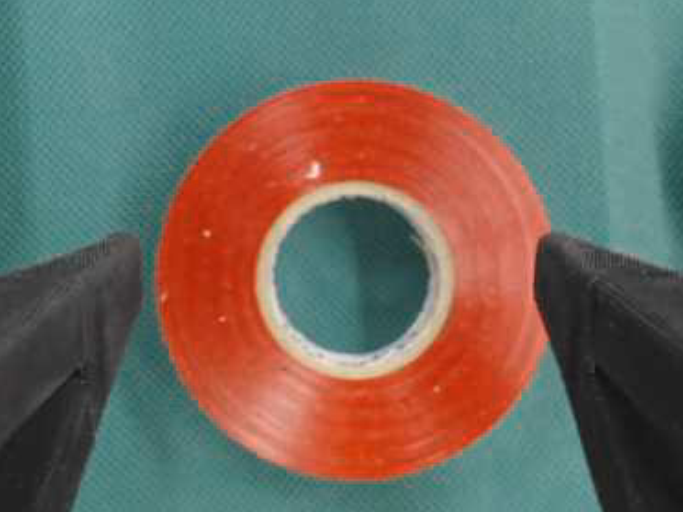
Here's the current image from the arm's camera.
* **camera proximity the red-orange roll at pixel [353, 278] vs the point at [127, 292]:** point at [127, 292]
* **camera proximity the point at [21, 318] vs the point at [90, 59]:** point at [21, 318]
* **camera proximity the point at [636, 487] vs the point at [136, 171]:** point at [636, 487]
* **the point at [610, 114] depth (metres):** 0.238
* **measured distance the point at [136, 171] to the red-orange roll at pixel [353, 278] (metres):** 0.049
